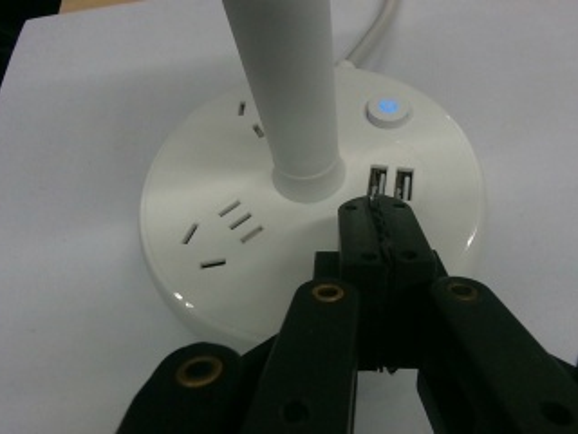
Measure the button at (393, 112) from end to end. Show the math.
True size ≈ 1.6 cm
Edges: (367, 112), (410, 112)
Size in the image = 410 − 367 = 43 px
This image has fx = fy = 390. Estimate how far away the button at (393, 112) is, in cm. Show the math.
Distance from the camera = focal length × true size / size in the image = 390 × 1.6 / 43 = 14.5 cm
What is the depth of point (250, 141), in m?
0.142
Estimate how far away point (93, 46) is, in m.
0.230
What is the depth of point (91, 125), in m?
0.196
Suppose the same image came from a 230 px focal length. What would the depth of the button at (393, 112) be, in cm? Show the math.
Distance from the camera = focal length × true size / size in the image = 230 × 1.6 / 43 = 8.6 cm
